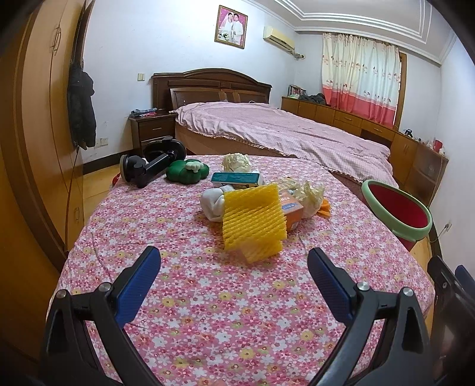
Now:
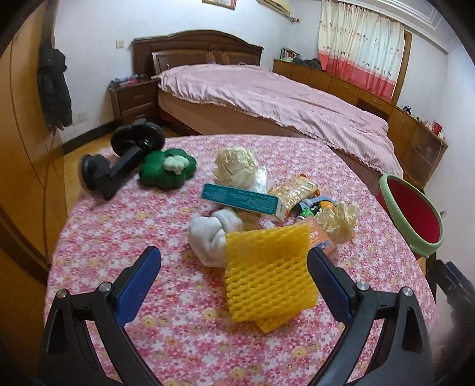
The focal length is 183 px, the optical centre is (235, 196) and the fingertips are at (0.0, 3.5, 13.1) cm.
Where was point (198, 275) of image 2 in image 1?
[204, 228]
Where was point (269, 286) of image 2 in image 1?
[251, 222]
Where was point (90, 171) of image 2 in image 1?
[129, 166]
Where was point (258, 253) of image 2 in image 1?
[244, 203]
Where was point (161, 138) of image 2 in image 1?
[183, 152]
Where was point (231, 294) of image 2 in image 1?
[224, 228]
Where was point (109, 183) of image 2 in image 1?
[143, 175]
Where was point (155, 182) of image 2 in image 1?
[178, 178]
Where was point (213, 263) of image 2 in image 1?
[215, 218]
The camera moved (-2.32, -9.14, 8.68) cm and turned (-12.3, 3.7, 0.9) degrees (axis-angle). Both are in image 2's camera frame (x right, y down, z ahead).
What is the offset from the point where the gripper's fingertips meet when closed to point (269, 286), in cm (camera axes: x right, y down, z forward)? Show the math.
Same point in image 1: (251, 222)
Lens distortion: too large to triangulate
Depth: about 13.6 cm
Right of the camera: about 2.8 cm
Down from the camera: about 7.4 cm
From the fingertips = (right, down, depth) - fingertips = (2.8, 7.4, 13.6) - (0.0, 3.5, 13.1) = (2.8, 3.9, 0.5) cm
Is that point where the fingertips would close? no
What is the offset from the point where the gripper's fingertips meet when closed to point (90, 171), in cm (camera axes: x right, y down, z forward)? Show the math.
Same point in image 1: (129, 166)
Lens distortion: large, but it mostly cancels out here
Without the rotation = (129, 166) rotated by (12.3, -3.7, -0.9) degrees = (104, 123)
Shift in y = 123 - 171 = -48 px
Pixels from centre = 123 - 196 = -73 px
Depth = (focal length * move down - pixels from centre * move ahead) / shift = (183 * (-9.14) - (-73) * 8.68) / (-48) = (-1672.62 - (-633.64)) / (-48) = -1038.98 / (-48) = 21.6 cm
Right of the camera: about -22.5 cm
Down from the camera: about -3.9 cm
From the fingertips = (right, down, depth) - fingertips = (-22.5, -3.9, 21.6) - (0.0, 3.5, 13.1) = (-22.5, -7.4, 8.5) cm
Is that point where the fingertips would close? no
